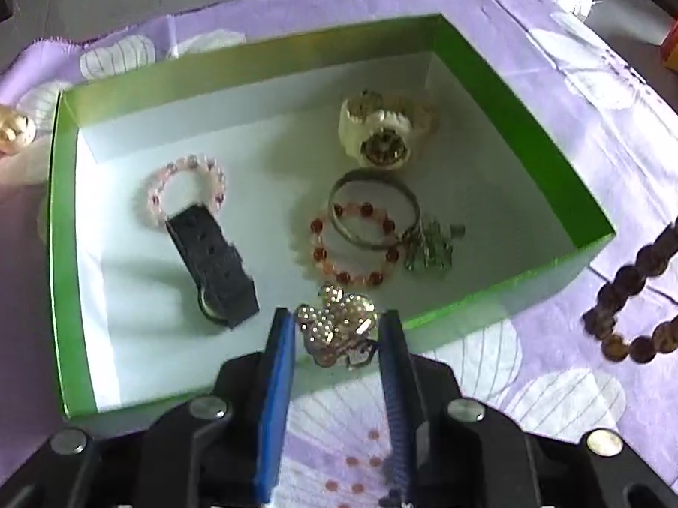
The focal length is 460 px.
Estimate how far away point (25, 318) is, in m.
0.241
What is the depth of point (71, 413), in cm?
15.2
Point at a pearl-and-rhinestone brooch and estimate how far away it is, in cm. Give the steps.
Position in the image: (335, 326)
Edges: (336, 284), (336, 365)
Span in pixels = 365 - 284 = 81 px
Physical span ≈ 2.2 cm
Depth = focal length · physical span / span in pixels = 460 · 2.2 / 81 = 12.5 cm
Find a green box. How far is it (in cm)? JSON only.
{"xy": [513, 121], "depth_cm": 27.5}
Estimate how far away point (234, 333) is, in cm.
24.8
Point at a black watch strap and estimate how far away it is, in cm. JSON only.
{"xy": [212, 265], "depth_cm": 21.0}
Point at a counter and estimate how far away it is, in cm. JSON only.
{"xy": [673, 406], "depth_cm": 22.2}
